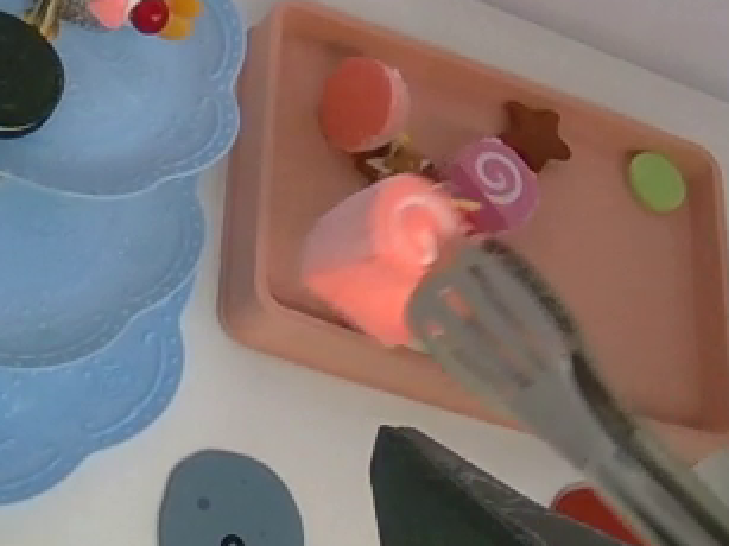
Can you tell how far pixel [466, 414] is from the camera (cm)? No need to be exact.
Approx. 63 cm.
distance camera pixel [260, 321]
In cm, please. No need to be exact.
Approx. 56 cm.
In this picture, how far from the camera is pixel [112, 278] (cm)? No need to be exact.
Approx. 42 cm.
Pixel [355, 72] further away than pixel [248, 452]? Write 1 for yes and 0 for no.
1
Distance of pixel [677, 335] from the lens (cm)? No need to be exact.
Approx. 73 cm.
Depth reading at pixel [457, 544] (cm)? No need to be exact.
Approx. 12 cm.
For the log: distance between pixel [677, 335] and pixel [466, 414] (cm)? No need to be exact.
Approx. 18 cm.
